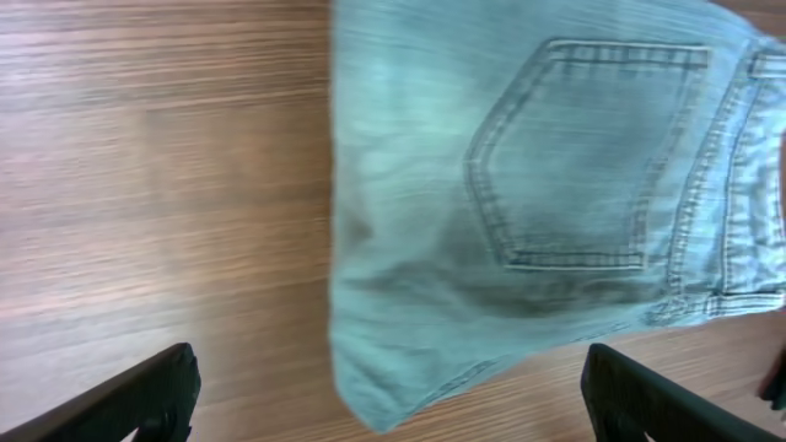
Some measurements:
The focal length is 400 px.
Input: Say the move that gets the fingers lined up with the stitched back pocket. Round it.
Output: Right 4 in, then up 0 in
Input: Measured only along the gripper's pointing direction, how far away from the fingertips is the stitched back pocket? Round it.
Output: 7 in
